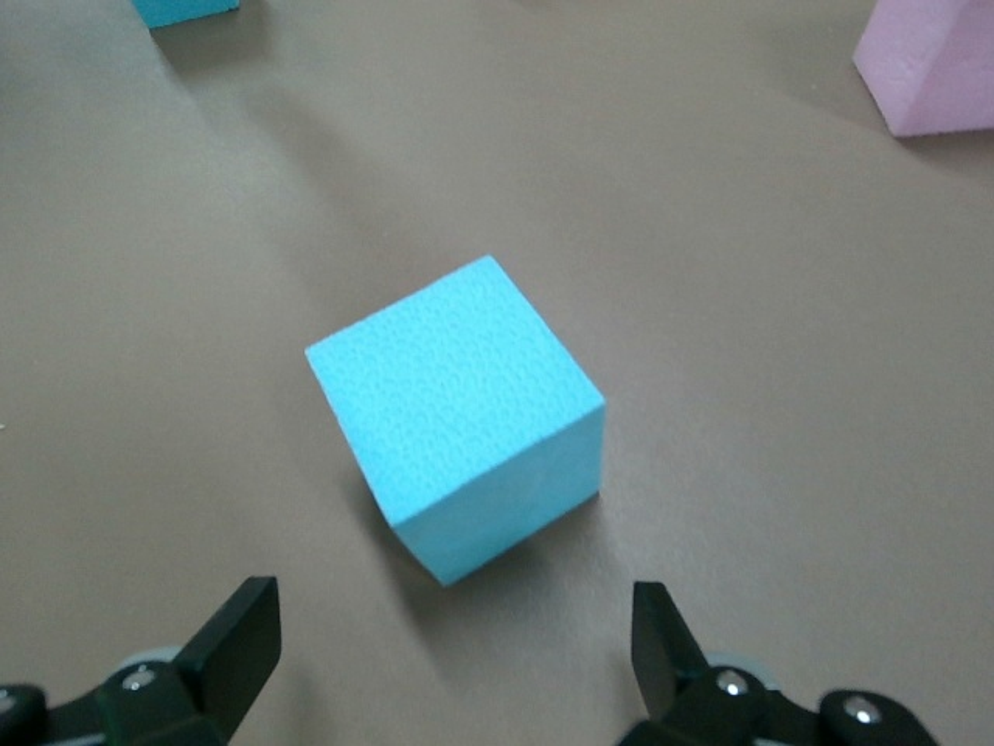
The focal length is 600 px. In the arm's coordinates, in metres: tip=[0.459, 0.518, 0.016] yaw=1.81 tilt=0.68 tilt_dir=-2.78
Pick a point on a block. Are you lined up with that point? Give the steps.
Block: pixel (471, 418)
Where the gripper would land if it went straight down: (473, 610)
Gap right in the image ≈ 0.008 m
Gap up in the image ≈ 0.032 m
Image right, in the arm's axes = (cos(yaw), sin(yaw)) = (cos(1.81), sin(1.81)) = (-0.237, 0.972)
Image up, in the arm's axes = (-sin(yaw), cos(yaw)) = (-0.972, -0.237)
Move = gap right · image right + gap up · image up = 0.008 · (-0.237, 0.972) + 0.032 · (-0.972, -0.237) = (-0.033, 0.000) m
New position = tip + move = (0.459, 0.518) + (-0.033, 0.000) = (0.426, 0.518) m
Length of the move = √((-0.033)² + 0.000²) = 0.033 m
Lined up (within 0.02 m)? 0.033 ≥ 0.02, so no
